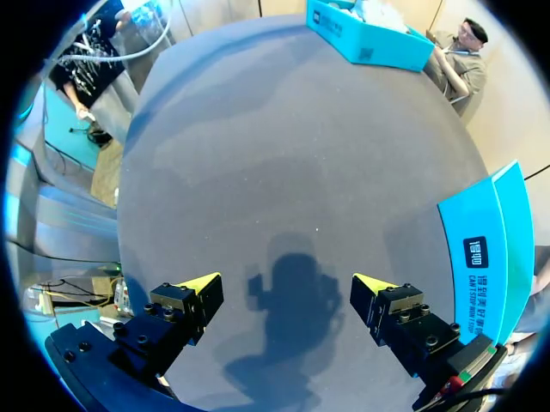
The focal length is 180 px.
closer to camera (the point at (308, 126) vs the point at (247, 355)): The point at (247, 355).
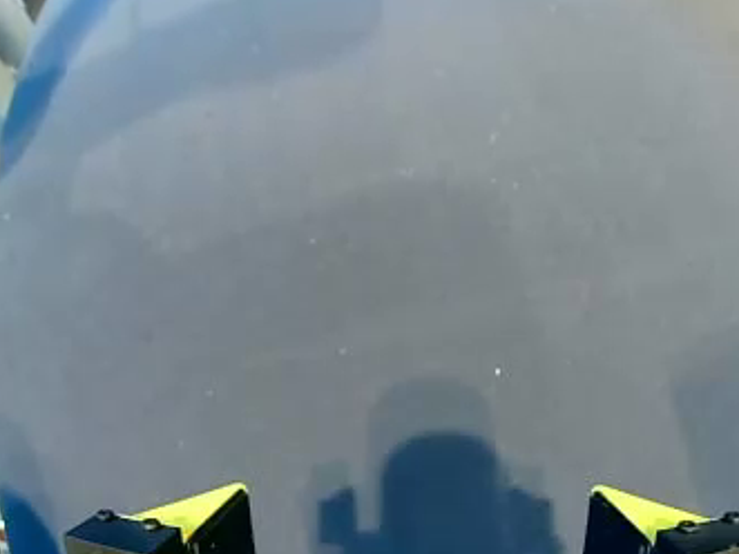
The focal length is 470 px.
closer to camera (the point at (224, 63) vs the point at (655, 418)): The point at (655, 418).
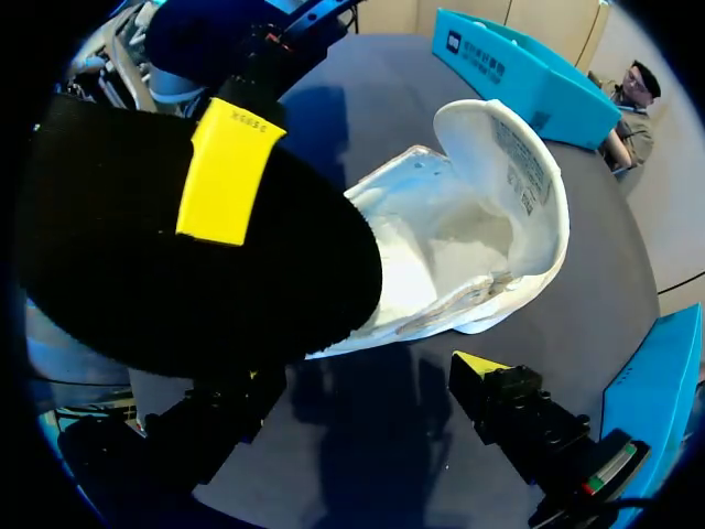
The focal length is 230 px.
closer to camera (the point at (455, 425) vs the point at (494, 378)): The point at (494, 378).
